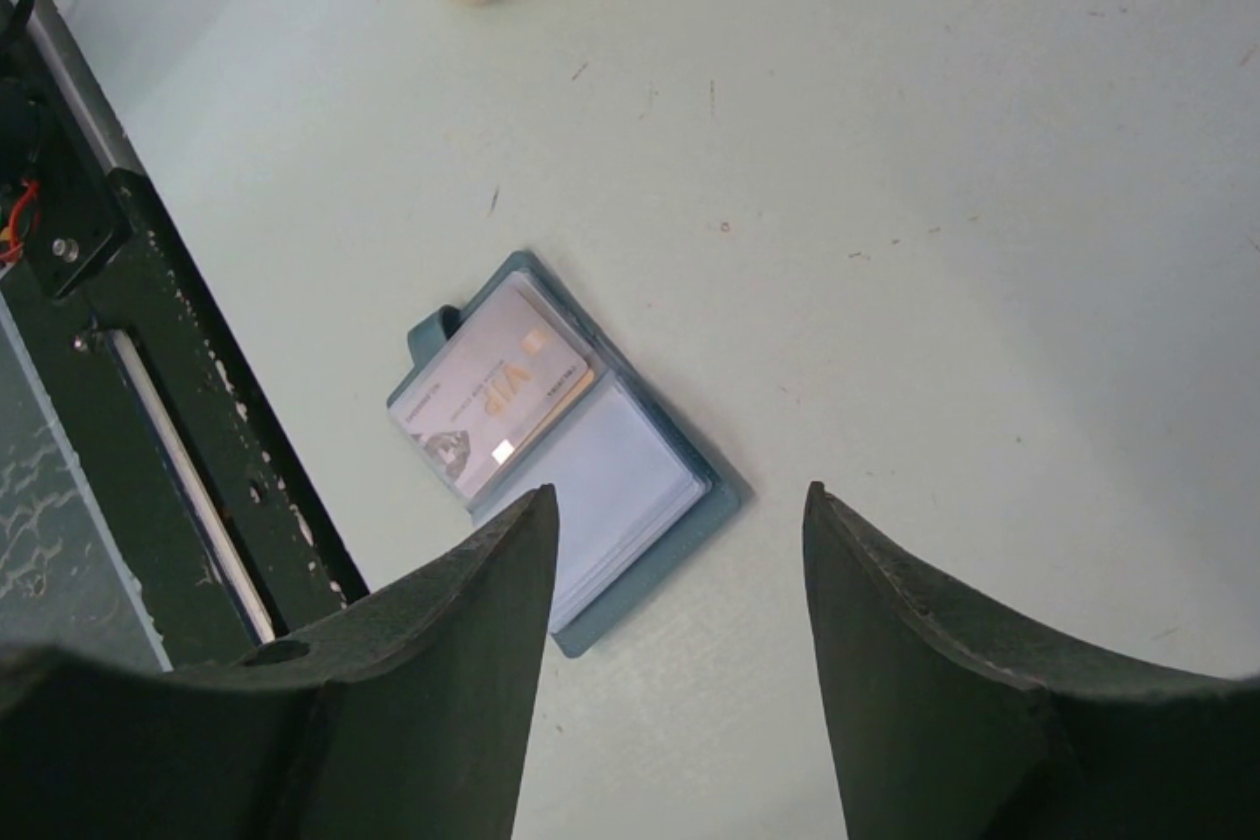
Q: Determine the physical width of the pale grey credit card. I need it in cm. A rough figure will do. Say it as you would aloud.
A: six centimetres
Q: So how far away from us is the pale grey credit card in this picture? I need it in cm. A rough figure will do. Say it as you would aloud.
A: thirty-four centimetres
